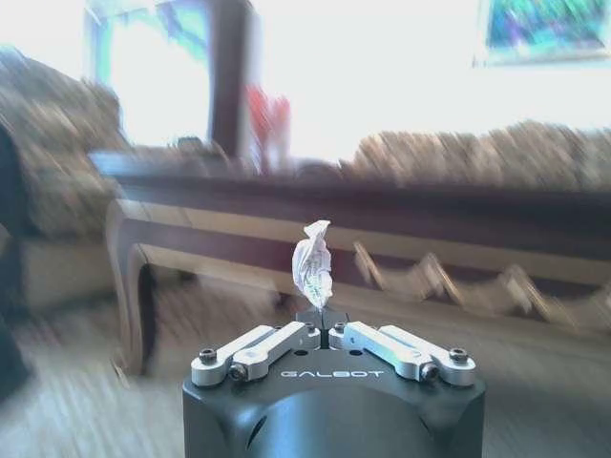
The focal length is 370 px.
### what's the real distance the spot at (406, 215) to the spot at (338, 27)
Around 2.059 m

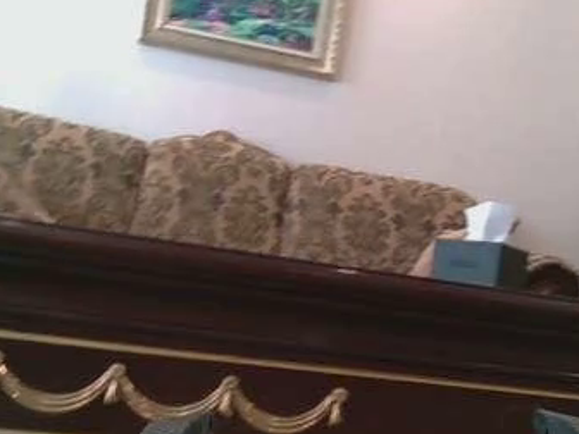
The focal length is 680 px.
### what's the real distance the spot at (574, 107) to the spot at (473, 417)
Around 2.651 m

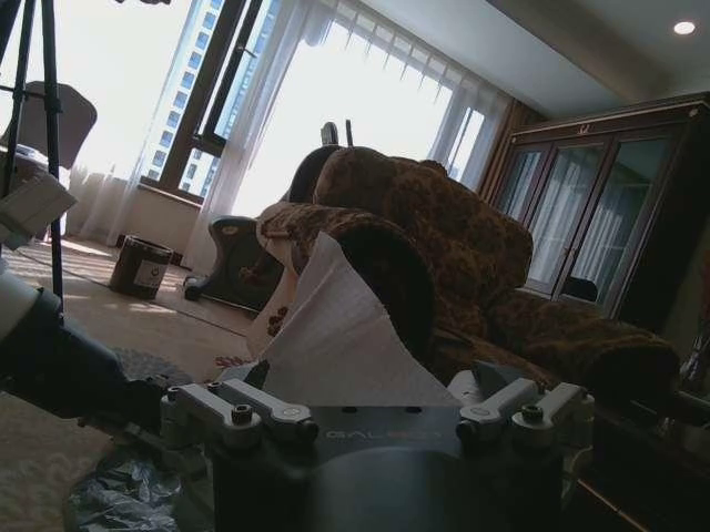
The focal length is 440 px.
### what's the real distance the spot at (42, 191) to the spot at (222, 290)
Around 2.280 m

